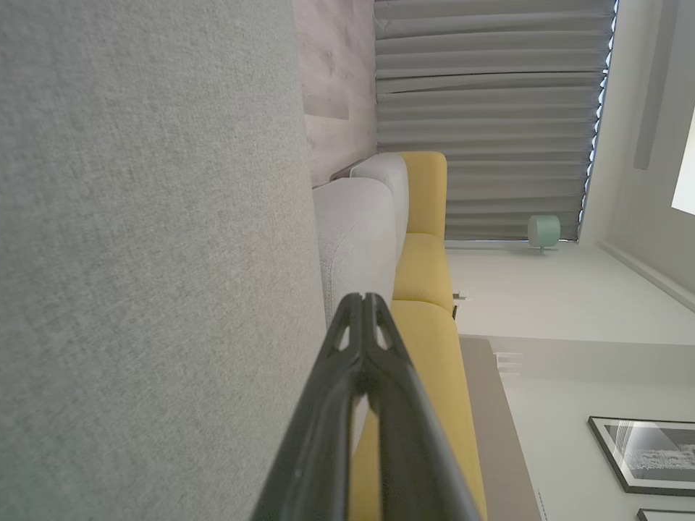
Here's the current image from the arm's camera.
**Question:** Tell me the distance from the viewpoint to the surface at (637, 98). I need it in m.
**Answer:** 2.93m.

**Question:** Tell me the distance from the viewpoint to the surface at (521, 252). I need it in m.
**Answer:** 3.25m.

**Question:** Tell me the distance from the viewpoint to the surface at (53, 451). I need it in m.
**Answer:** 0.11m.

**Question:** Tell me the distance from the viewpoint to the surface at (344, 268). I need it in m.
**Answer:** 0.67m.

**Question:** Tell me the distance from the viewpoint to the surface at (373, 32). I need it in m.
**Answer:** 3.04m.

